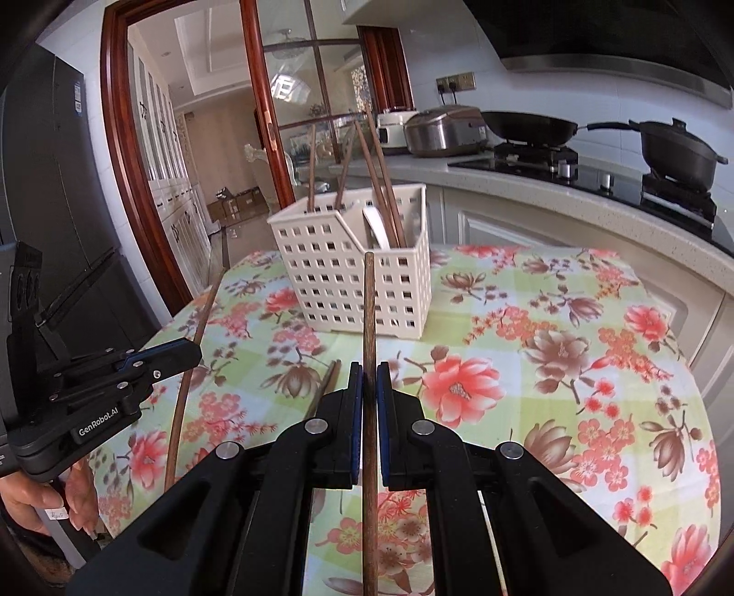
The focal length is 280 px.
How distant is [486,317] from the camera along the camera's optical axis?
31.4 cm

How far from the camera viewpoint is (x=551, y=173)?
0.55 m

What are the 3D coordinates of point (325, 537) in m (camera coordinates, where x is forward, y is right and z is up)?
(0.146, -0.031, -0.164)

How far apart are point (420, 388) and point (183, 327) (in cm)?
41.3

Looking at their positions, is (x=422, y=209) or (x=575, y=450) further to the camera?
(x=422, y=209)

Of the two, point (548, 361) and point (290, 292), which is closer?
point (548, 361)

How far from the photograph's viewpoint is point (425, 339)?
0.30 metres

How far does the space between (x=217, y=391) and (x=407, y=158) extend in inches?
44.45

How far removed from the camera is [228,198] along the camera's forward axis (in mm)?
4985

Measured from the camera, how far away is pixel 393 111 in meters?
1.16

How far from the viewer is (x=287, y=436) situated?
0.07m

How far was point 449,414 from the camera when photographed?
22.1cm

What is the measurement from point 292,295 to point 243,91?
5.57m

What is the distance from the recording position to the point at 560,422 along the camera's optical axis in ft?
0.60

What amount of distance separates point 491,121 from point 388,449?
88.5cm

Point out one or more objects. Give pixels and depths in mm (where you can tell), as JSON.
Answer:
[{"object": "white spoon", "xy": [376, 226], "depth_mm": 296}, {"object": "wood-framed glass door", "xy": [304, 82]}]

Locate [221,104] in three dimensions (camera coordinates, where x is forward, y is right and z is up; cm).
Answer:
(396.6, -290.0, 390.2)
